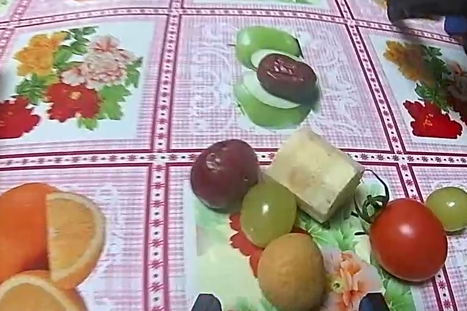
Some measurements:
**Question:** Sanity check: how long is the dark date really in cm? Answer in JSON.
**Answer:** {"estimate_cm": 3.5}

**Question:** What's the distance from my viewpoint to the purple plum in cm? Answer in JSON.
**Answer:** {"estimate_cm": 14.3}

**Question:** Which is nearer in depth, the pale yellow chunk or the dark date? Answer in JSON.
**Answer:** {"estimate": "pale yellow chunk"}

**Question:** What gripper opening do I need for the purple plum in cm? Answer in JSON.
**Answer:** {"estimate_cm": 2.4}

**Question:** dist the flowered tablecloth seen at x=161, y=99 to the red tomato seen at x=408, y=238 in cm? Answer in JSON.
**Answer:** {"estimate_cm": 13.8}

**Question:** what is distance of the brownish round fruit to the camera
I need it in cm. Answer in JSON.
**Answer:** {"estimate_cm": 12.9}

